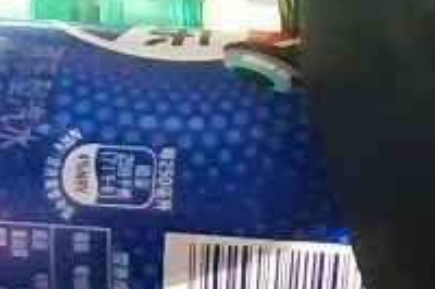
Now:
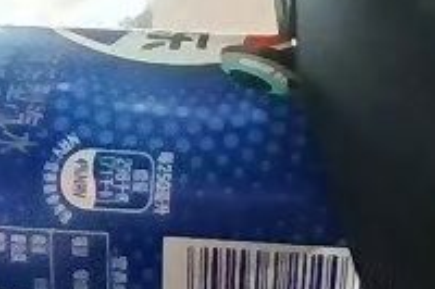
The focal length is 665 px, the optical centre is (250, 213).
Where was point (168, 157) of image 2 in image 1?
moved
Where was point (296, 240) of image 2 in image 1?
moved
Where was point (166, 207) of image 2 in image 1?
moved
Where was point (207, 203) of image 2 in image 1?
moved
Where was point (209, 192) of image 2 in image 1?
moved
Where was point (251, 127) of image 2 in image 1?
moved
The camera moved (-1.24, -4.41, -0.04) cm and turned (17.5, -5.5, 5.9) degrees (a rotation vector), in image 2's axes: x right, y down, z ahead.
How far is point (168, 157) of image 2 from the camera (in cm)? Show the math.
Same point in image 1: it moved, so can't triangulate
Estimated depth ≈ 7.5 cm
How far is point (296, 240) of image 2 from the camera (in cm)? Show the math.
Same point in image 1: it moved, so can't triangulate
Estimated depth ≈ 7.5 cm
